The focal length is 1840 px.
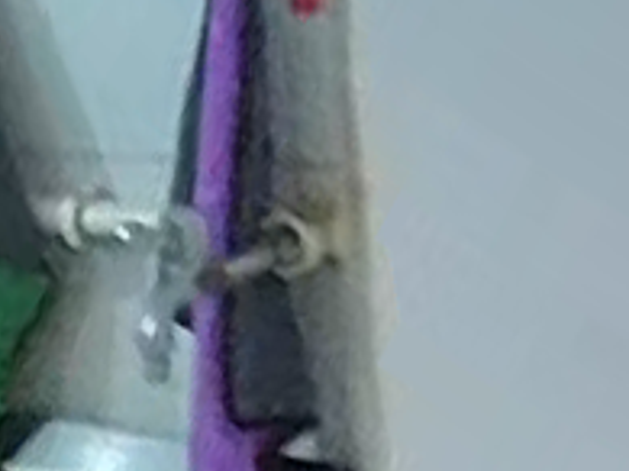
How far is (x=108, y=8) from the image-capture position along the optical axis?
3.920ft

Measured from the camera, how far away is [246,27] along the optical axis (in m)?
1.149

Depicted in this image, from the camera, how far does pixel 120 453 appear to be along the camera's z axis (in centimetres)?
124.3

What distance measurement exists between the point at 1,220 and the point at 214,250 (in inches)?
9.08

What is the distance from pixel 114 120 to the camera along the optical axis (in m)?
1.211

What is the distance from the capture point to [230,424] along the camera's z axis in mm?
1136

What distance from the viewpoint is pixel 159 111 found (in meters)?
1.197

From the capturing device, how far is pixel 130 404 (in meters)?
1.233

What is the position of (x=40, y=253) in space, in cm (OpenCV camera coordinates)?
(-18.5, 1.2, 123.2)

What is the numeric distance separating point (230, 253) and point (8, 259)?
229 mm

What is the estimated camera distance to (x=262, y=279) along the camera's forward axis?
1.067 meters

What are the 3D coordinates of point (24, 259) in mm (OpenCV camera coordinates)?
(-197, 16, 1239)

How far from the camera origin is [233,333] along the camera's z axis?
1102mm

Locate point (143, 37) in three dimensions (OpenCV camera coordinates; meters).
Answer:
(-0.111, -0.129, 1.188)
